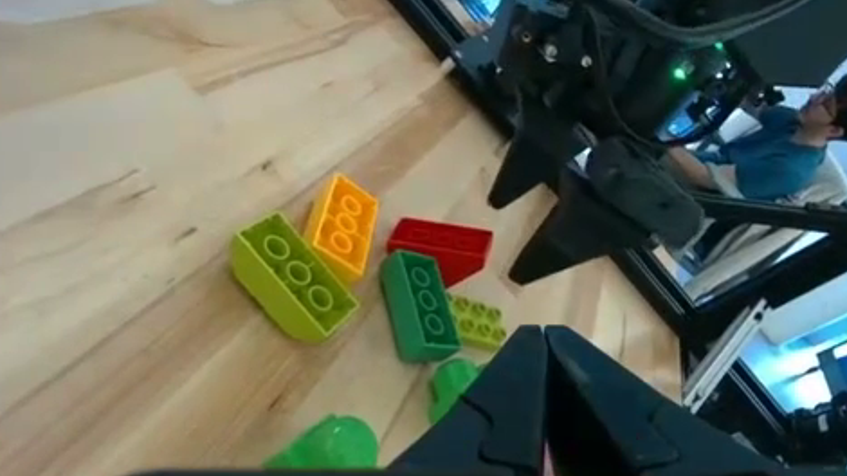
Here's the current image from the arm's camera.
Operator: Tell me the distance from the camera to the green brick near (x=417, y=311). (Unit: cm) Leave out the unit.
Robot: 33.6
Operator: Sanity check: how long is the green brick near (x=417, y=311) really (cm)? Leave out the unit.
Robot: 6.9
